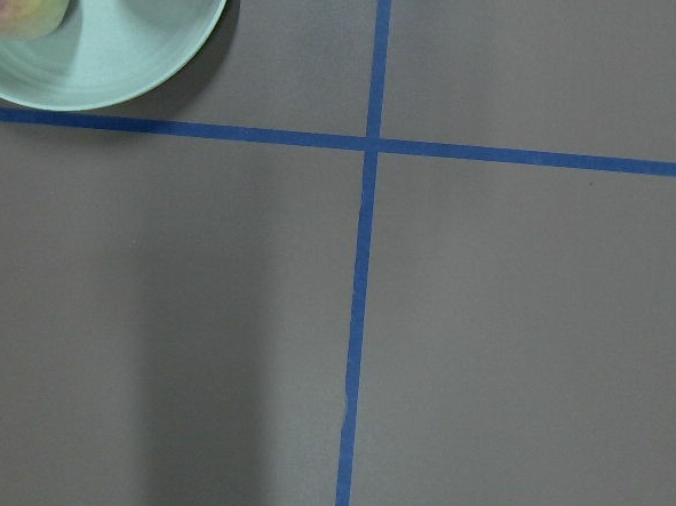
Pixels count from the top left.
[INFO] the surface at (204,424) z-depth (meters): 0.39
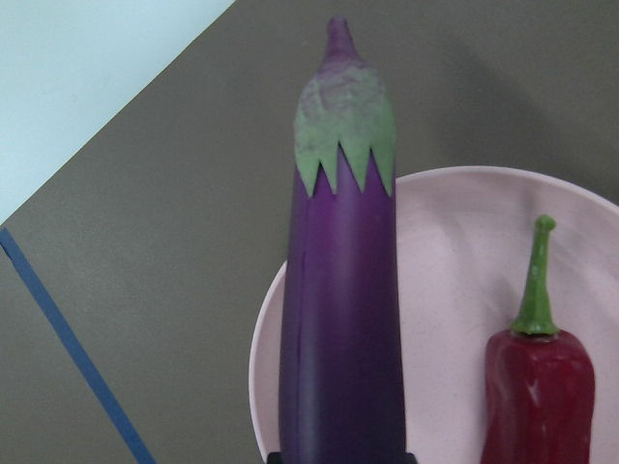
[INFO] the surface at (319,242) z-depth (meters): 0.12
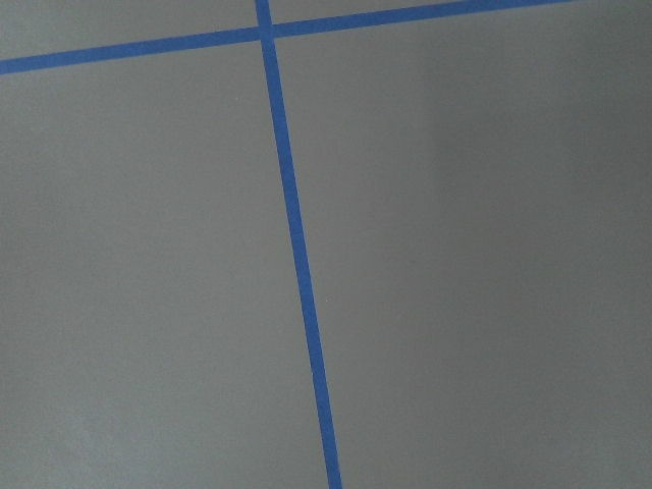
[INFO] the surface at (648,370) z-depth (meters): 0.37
